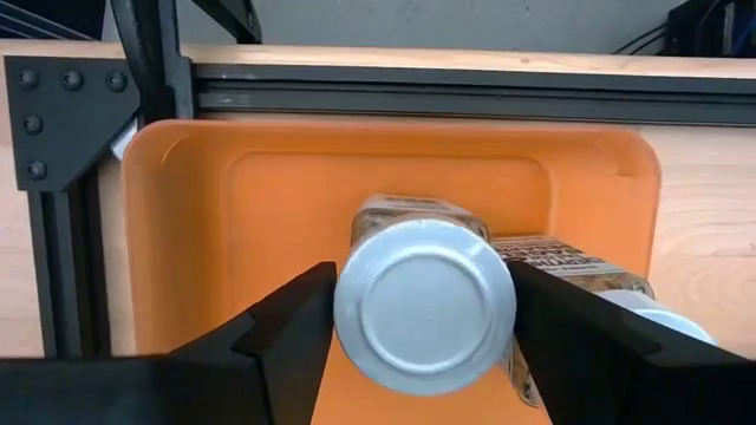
how much to nudge the hand left or right for the orange tray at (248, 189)
A rough figure will do.

Maybe 8cm left.

How far should I advance the hand so its fingertips are level with the orange tray? A rough figure will do.

Something like 9cm.

